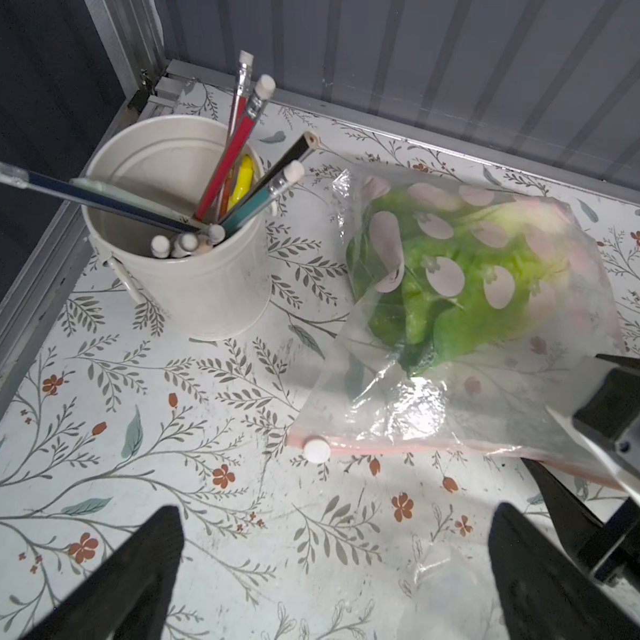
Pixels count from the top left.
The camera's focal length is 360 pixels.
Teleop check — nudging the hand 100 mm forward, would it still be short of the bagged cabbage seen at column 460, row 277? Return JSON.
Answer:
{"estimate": true}
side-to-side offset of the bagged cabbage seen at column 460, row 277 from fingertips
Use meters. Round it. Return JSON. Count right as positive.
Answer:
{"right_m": 0.08}
